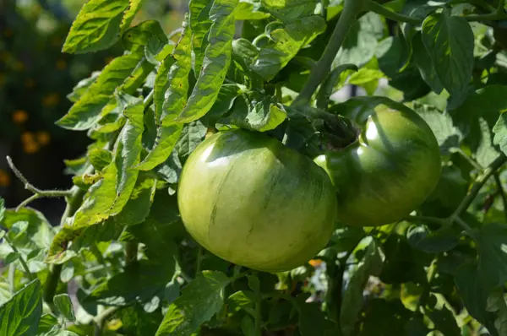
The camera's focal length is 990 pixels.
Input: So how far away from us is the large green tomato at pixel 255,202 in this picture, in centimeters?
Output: 48.4
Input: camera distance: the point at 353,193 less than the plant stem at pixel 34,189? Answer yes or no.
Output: yes
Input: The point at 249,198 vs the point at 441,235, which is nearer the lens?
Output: point at 249,198
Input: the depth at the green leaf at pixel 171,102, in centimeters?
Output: 49.5
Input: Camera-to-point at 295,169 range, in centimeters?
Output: 49.7
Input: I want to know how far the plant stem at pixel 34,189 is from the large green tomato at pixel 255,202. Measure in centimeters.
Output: 19.6
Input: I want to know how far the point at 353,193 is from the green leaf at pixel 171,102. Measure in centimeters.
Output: 11.3
